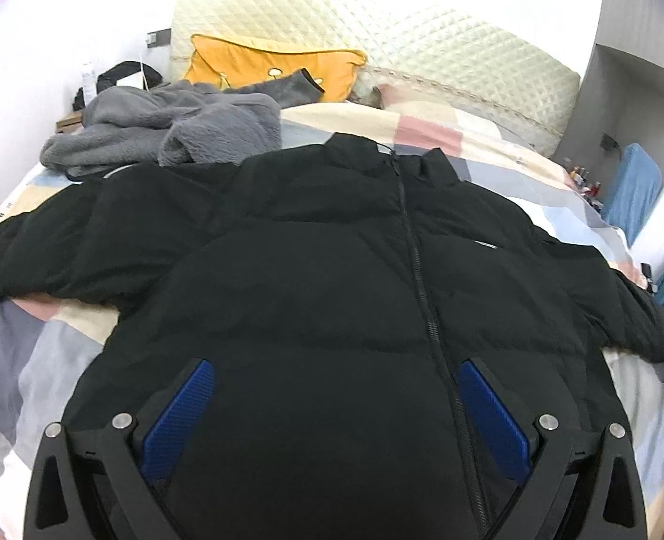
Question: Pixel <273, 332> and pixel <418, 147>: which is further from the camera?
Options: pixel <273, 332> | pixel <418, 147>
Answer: pixel <418, 147>

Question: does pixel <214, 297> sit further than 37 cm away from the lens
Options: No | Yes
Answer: No

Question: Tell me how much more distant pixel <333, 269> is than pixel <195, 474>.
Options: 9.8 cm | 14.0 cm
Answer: 14.0 cm

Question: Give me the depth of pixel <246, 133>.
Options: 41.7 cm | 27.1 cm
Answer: 41.7 cm

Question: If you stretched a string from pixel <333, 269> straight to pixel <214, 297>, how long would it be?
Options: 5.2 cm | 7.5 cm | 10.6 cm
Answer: 10.6 cm

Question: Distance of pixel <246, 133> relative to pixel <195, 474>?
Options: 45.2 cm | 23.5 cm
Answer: 45.2 cm

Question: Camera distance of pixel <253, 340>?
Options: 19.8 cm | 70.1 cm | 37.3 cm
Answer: 19.8 cm

